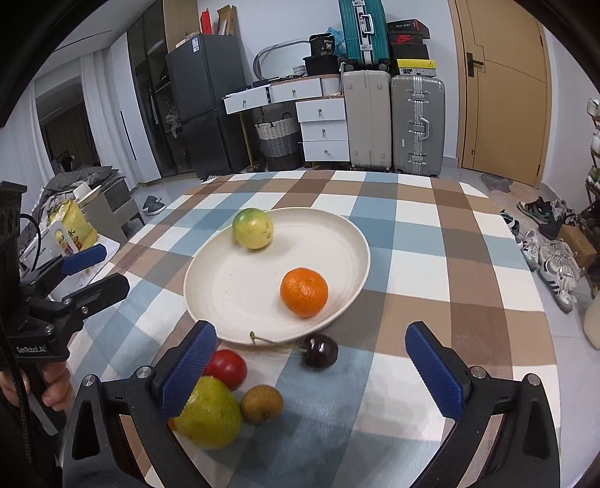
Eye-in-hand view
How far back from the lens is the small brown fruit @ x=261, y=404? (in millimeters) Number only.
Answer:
128
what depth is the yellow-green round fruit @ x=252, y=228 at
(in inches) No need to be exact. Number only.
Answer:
10
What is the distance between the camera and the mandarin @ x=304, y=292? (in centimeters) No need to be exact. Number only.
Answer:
18
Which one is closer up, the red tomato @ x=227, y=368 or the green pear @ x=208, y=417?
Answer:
green pear
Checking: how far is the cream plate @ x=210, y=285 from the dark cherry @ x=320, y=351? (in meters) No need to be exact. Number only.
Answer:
0.15
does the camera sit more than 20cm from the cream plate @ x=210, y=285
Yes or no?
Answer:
Yes
